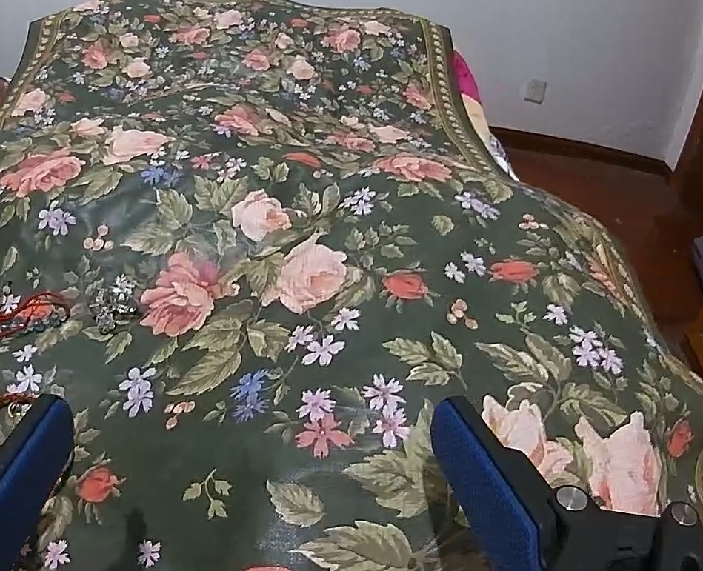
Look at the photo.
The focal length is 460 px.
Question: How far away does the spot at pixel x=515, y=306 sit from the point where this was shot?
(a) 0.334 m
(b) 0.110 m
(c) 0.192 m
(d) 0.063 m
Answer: (c) 0.192 m

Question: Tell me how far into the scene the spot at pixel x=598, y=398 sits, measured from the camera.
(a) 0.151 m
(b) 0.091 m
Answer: (a) 0.151 m

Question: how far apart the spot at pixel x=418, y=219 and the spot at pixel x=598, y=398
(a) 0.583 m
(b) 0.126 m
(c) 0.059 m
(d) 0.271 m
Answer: (b) 0.126 m

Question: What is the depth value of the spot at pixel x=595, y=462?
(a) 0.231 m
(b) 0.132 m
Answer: (b) 0.132 m

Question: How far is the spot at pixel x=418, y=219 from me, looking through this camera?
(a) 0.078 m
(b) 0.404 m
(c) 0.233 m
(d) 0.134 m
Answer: (c) 0.233 m

